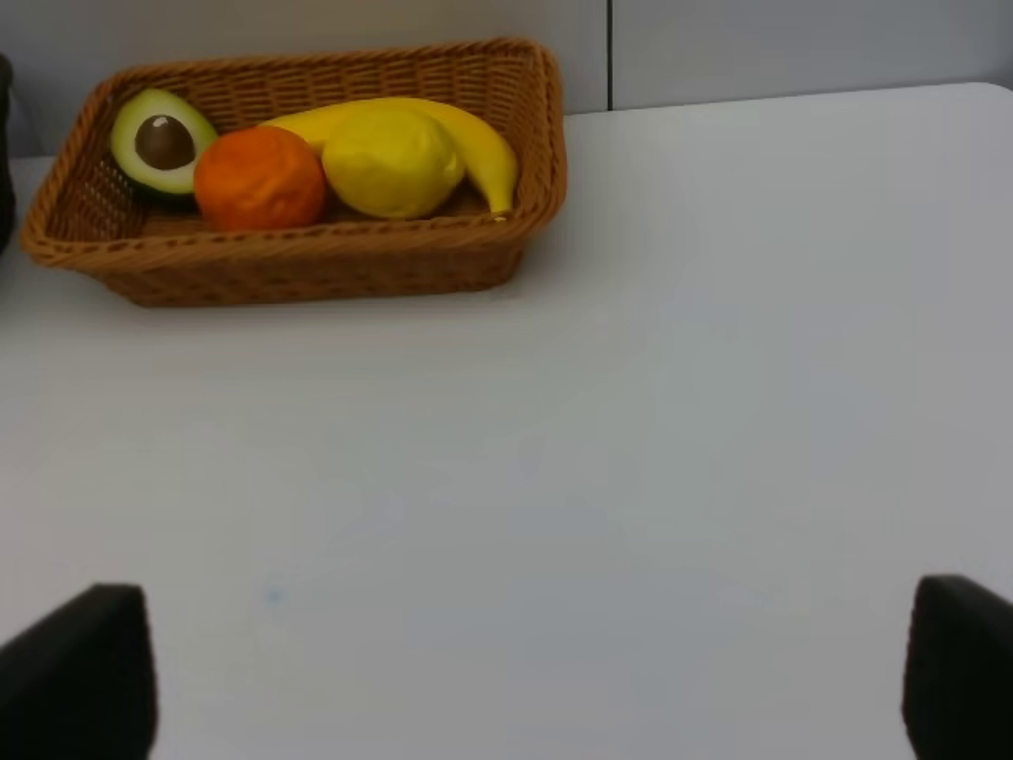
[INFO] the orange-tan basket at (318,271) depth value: 53 centimetres
